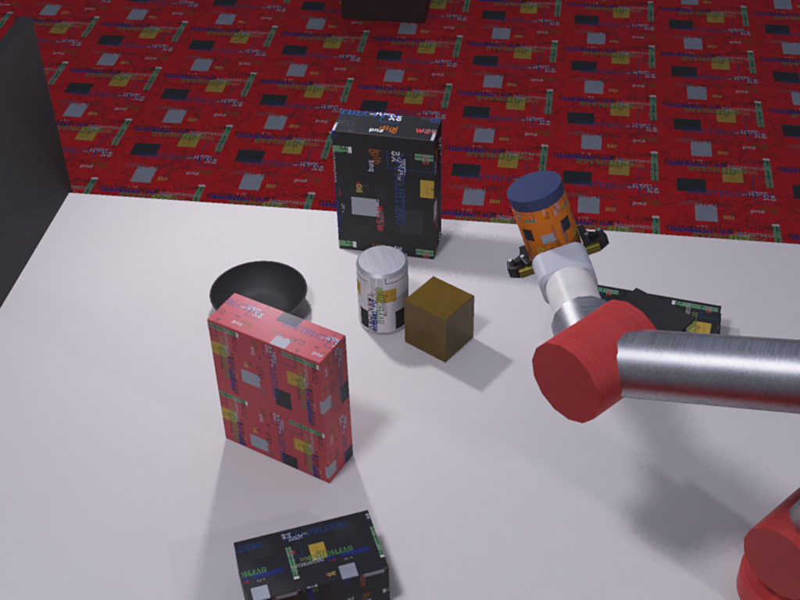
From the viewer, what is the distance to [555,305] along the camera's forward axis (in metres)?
1.34

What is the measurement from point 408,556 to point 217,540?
0.769ft

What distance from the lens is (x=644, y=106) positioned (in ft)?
11.98

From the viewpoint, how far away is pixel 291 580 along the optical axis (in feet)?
4.53

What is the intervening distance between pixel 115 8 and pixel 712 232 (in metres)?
2.21

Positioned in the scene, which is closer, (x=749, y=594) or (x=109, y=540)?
(x=749, y=594)

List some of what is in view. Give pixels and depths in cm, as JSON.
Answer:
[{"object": "box", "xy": [283, 386], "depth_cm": 149.9}]

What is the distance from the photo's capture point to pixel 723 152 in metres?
3.46

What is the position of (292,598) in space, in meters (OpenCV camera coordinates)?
(-0.120, 0.333, 1.376)

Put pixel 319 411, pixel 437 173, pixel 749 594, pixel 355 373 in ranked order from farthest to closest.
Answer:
pixel 437 173 → pixel 355 373 → pixel 319 411 → pixel 749 594

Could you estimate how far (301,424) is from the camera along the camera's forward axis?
5.008 ft

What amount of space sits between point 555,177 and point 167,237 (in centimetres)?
77.3

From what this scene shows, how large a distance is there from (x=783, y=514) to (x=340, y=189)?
833mm

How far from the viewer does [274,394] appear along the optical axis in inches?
59.75

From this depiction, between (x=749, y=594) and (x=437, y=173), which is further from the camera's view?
(x=437, y=173)

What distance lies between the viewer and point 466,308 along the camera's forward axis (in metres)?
1.72

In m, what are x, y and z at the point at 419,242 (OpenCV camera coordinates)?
(0.030, -0.089, 1.902)

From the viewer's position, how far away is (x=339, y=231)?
192.2 cm
